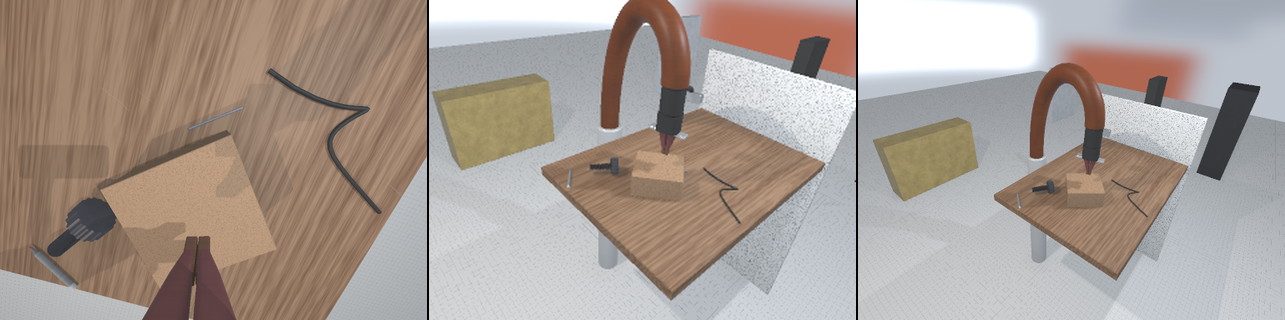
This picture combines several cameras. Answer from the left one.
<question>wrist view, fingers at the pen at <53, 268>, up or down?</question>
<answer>Down.</answer>
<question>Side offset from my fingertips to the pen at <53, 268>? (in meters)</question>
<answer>Left by 0.214 meters.</answer>
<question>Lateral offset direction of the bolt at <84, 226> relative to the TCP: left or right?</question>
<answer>Left.</answer>
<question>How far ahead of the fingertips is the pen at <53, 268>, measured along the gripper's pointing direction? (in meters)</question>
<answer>Roughly 0.098 meters.</answer>
